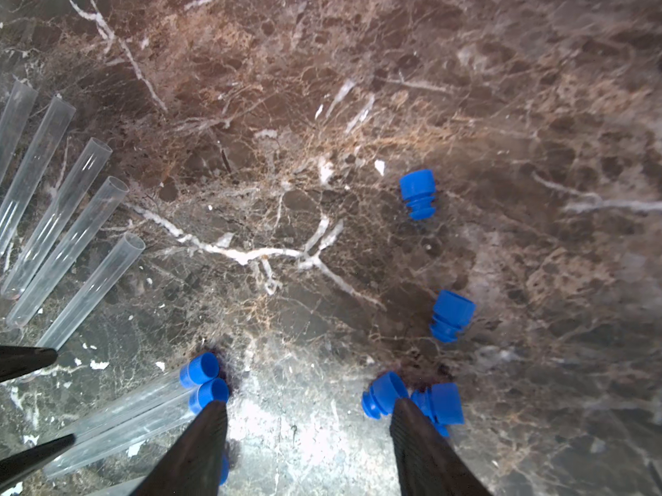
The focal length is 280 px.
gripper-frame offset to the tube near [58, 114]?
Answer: 21.5 centimeters left; 8.2 centimeters up; 20.1 centimeters forward
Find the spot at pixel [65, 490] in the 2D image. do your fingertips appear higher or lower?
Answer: higher
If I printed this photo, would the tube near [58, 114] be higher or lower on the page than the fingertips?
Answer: higher
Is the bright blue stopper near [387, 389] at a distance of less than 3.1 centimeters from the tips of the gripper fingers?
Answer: no
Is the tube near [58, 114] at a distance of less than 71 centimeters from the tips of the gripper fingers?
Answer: yes
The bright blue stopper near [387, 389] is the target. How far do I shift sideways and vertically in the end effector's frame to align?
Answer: 3.7 centimeters right; 2.1 centimeters down
